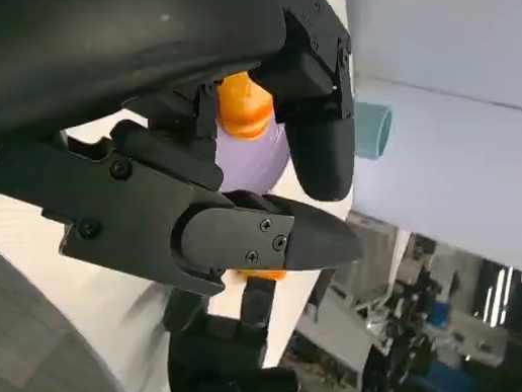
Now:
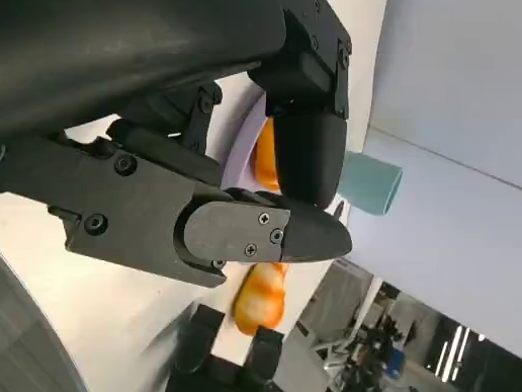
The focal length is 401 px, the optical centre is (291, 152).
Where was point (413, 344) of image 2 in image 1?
[457, 295]
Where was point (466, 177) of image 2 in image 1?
[459, 107]
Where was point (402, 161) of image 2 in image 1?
[391, 100]
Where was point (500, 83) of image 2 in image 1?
[473, 1]
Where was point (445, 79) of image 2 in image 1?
[418, 8]
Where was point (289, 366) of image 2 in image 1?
[329, 328]
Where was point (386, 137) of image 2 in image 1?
[373, 81]
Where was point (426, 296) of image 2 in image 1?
[444, 236]
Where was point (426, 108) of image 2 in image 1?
[406, 43]
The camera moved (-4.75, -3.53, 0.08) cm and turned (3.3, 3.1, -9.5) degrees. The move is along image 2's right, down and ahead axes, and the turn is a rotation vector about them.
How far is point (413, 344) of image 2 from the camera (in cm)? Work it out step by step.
Same point in image 1: (457, 295)
Lens distortion: small
Without the rotation = (457, 295) rotated by (-3.3, -3.1, 9.5) degrees = (408, 343)
Disparity in x = 408 - 413 = -5 px, too small to triangulate
Depth by eye ≈ 391.8 cm
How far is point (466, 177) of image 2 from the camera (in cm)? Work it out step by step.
Same point in image 1: (459, 107)
Lens distortion: small
Without the rotation = (459, 107) rotated by (-3.3, -3.1, 9.5) degrees = (437, 157)
Disparity in x = 437 - 466 = -29 px
Pixels from centre = 437 - 291 = 146 px
Depth = (focal length × move right - pixels from centre × move ahead) / disparity = (401 × (-4.75) - 146 × 0.08) / (-29) = (-1904.75 - 11.68) / (-29) = -1916.43 / (-29) = 66.1 cm
